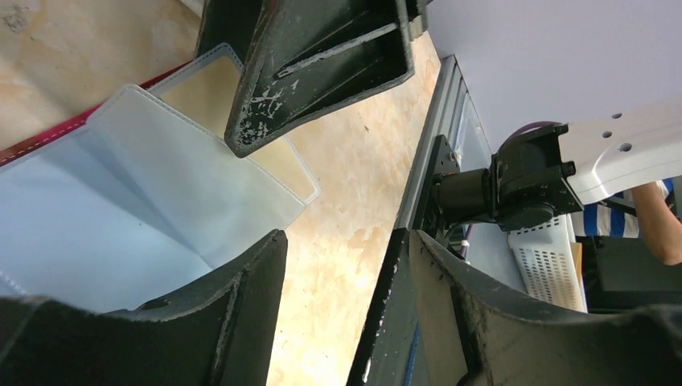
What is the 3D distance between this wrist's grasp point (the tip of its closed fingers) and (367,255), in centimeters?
15.3

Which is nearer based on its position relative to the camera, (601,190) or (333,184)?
(333,184)

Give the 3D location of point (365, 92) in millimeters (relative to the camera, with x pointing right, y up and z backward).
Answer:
(8, 41, -142)

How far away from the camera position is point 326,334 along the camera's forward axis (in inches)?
9.48

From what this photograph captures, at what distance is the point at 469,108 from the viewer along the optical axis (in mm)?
636

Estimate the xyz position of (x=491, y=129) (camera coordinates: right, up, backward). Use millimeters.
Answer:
(290, 128, -691)

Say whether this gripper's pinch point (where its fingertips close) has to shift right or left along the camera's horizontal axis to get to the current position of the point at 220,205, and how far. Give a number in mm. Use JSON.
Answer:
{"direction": "left", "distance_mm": 59}

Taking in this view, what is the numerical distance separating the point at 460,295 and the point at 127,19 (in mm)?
186

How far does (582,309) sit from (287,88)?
832mm

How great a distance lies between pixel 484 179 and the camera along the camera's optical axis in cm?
38.1

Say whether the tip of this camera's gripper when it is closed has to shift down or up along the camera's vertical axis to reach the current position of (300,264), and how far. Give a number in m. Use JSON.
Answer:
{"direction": "down", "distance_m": 0.028}

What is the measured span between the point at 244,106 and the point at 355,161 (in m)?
0.18

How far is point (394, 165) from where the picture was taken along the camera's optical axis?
366 mm

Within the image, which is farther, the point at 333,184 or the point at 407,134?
the point at 407,134

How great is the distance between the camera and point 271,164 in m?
0.18

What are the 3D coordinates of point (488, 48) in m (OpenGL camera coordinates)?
(0.240, 0.244, -0.583)

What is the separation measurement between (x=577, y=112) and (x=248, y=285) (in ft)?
2.30

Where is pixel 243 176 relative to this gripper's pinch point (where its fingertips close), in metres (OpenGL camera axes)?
(-0.049, 0.027, -0.015)

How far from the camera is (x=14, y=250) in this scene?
4.40 inches

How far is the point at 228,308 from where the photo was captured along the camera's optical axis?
0.254 feet

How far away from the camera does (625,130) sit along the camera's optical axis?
0.29m

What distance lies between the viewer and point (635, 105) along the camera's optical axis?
572 millimetres

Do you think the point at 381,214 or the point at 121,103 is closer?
the point at 121,103

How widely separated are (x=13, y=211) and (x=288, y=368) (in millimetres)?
157

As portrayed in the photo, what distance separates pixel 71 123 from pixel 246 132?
0.233ft

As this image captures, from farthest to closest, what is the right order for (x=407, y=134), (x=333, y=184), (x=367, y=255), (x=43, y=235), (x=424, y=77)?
(x=424, y=77) > (x=407, y=134) > (x=367, y=255) > (x=333, y=184) > (x=43, y=235)

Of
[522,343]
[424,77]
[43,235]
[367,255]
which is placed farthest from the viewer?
[424,77]
